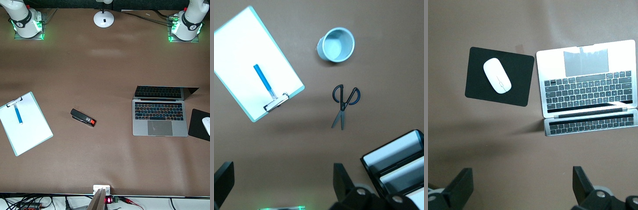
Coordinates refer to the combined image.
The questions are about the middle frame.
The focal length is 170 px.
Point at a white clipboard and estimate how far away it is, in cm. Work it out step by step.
Position in the image: (234, 48)
Edges: (222, 25), (278, 106)
Apparent size = sqrt((278 - 222)^2 + (106 - 25)^2) = 98 px
Physical size: about 31.4 cm
Depth = focal length * physical size / apparent size = 170 * 31.4 / 98 = 54.5 cm
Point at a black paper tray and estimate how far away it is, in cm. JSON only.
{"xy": [400, 166], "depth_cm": 53.4}
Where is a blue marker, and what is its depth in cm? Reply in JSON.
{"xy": [262, 81], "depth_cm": 55.6}
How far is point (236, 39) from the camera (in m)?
0.538
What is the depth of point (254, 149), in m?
0.625
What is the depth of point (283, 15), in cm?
52.9
